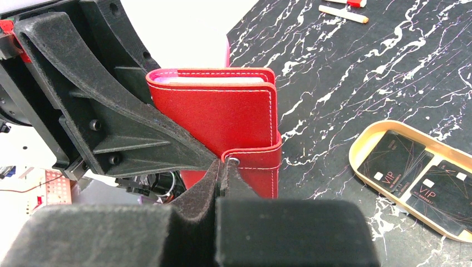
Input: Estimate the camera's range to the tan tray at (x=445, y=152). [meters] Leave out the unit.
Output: 0.341
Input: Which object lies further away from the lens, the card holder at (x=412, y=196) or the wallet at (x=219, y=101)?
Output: card holder
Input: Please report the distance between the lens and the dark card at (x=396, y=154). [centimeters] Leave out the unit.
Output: 36.9
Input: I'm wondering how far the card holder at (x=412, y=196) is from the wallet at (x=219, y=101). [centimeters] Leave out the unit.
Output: 36.2
